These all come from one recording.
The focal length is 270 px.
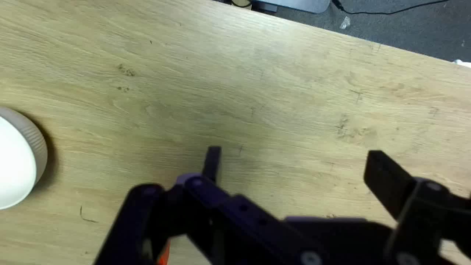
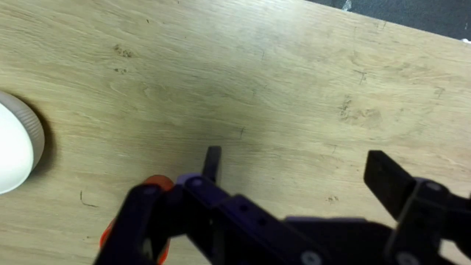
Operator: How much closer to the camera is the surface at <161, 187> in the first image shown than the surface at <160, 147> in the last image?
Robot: 31.7 cm
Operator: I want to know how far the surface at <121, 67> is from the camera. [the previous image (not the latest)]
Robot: about 38.6 cm
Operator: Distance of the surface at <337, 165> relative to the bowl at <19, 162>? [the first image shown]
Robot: about 49.8 cm
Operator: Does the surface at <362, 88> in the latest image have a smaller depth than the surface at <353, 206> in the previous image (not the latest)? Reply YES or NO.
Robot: YES
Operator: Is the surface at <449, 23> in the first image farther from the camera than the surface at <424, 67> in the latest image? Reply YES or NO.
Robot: YES
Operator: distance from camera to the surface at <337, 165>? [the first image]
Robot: about 44.7 cm
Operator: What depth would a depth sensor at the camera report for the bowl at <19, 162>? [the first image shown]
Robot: about 41.0 cm
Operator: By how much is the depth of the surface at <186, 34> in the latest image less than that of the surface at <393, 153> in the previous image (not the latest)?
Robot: 7.3 cm
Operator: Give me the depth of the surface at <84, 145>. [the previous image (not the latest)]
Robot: about 42.2 cm
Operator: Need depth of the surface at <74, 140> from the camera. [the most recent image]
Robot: about 41.9 cm
